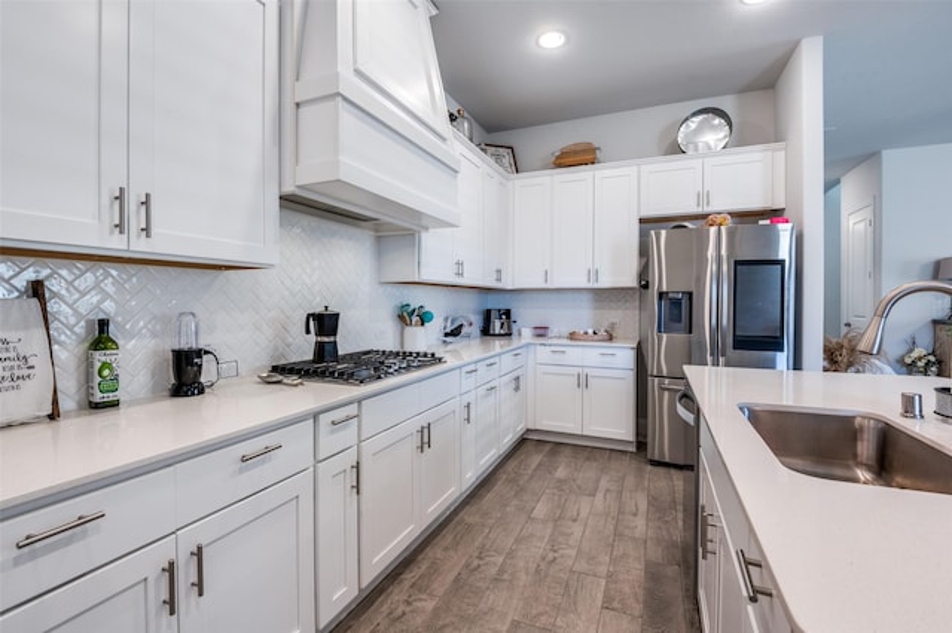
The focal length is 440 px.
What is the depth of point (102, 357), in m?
1.394
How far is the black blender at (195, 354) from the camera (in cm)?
158.0
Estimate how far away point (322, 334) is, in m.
2.113
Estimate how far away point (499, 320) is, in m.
4.375
